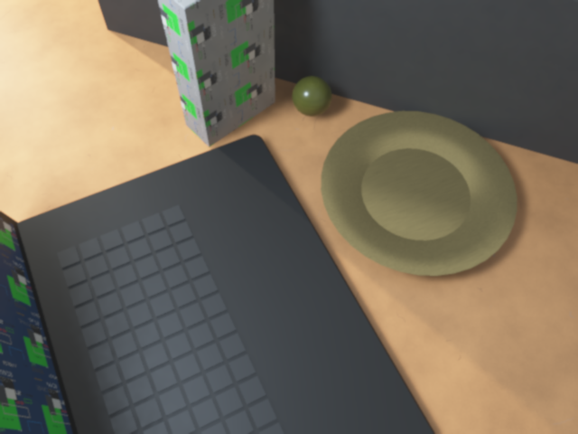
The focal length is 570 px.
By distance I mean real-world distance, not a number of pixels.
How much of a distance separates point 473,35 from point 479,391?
0.956 ft

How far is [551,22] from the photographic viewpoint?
1.453 ft

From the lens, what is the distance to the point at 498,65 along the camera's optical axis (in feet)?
1.621

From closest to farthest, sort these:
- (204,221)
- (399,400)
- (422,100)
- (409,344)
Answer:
(399,400) → (409,344) → (204,221) → (422,100)

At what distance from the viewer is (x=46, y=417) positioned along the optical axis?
38.4 centimetres

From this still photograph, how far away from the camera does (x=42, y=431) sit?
1.217 feet

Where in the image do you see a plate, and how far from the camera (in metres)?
(418,193), 0.532 metres

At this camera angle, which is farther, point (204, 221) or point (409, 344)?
point (204, 221)

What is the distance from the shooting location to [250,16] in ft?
1.553

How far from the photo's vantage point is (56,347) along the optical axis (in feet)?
1.463

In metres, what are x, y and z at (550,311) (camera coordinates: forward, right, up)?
(0.479, 0.221, -0.080)

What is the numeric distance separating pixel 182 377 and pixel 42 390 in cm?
9.9

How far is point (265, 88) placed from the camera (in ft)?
1.836

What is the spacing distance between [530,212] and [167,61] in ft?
1.330

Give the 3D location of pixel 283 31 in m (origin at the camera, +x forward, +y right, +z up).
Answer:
(0.550, -0.006, 0.180)

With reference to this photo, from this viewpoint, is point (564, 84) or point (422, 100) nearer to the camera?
point (564, 84)

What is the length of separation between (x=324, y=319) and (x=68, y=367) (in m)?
0.204

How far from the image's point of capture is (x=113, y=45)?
630 millimetres

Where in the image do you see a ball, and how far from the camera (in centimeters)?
(312, 96), 55.0 centimeters
